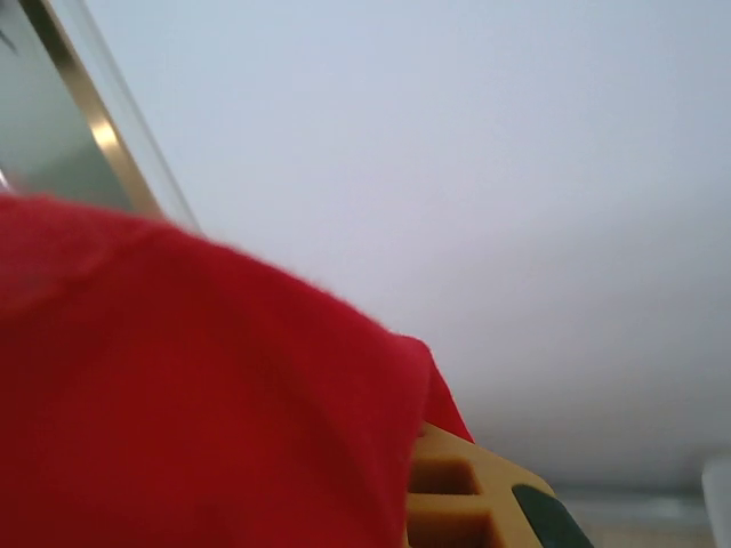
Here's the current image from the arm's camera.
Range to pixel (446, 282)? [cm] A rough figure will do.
I'd estimate 65 centimeters.
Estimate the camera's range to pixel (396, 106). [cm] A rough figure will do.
About 56 centimeters from the camera.
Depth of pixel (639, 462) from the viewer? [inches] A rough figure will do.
Roughly 27 inches.
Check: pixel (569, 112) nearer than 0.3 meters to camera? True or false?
False
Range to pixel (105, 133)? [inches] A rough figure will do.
Depth: 29 inches.
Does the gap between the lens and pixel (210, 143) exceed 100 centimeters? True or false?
False
